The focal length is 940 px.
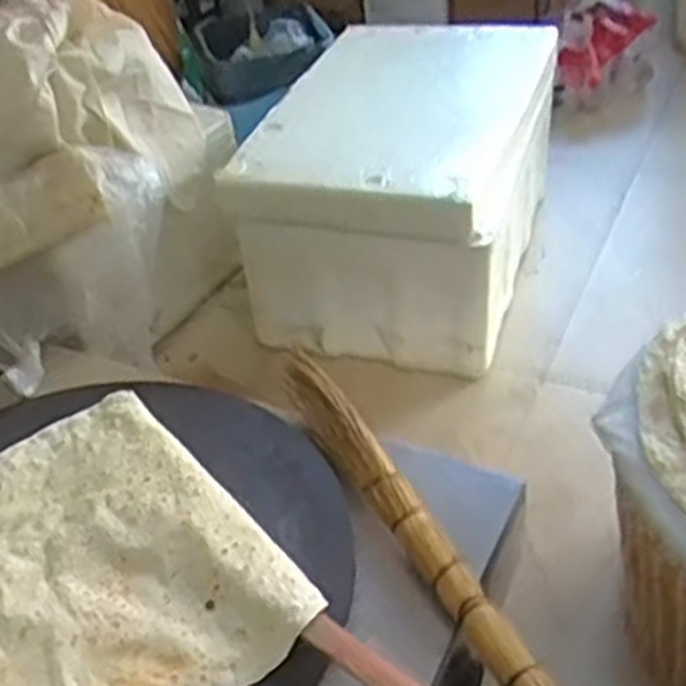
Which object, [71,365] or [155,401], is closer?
[155,401]

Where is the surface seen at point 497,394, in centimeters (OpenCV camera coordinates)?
(21.5, 7.3, 131.1)

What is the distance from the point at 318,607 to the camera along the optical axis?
2.541 feet

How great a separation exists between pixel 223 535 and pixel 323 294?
56.7 cm

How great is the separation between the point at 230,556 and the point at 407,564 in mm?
172

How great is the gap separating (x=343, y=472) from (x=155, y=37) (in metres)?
1.14

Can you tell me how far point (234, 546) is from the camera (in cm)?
82.9

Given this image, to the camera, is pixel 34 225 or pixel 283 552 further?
pixel 34 225

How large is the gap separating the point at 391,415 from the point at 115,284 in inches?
16.49

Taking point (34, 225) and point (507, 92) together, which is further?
point (507, 92)

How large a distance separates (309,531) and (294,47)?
1.20m

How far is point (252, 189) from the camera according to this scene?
1.24 metres

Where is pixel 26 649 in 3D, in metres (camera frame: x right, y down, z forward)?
(-0.270, 0.261, 0.772)

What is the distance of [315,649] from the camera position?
0.74m

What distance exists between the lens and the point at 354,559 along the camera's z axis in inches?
34.39

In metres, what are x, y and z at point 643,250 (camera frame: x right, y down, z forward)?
(0.496, -0.150, 1.592)

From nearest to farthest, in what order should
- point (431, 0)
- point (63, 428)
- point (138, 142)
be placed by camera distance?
point (63, 428) → point (138, 142) → point (431, 0)

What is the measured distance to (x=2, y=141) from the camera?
1254mm

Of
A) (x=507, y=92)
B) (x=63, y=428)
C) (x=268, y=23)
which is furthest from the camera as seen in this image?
(x=268, y=23)

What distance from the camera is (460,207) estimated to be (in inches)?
45.99

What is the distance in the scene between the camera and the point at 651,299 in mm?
1468

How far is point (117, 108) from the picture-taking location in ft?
4.35

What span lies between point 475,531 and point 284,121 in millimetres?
726
